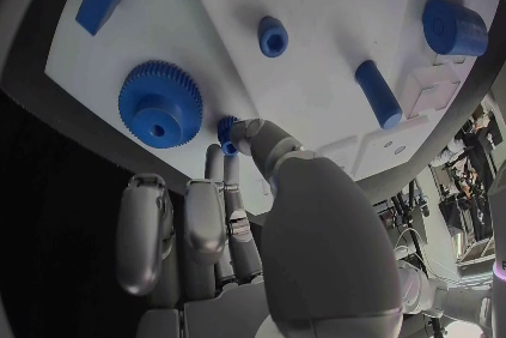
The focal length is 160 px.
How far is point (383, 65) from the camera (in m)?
0.085
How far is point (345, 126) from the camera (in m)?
0.156
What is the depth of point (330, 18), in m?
0.061
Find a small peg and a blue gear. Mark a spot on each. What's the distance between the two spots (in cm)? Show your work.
Small peg: at (272, 35), depth ≈ 5.8 cm
Blue gear: at (159, 104), depth ≈ 7.9 cm
Gap across the image ≈ 6.7 cm
Depth gap = 7.9 - 5.8 = 2.1 cm
Distance = √(gap across the image² + depth gap²) = √(6.7² + 2.1²) = 7.0 cm
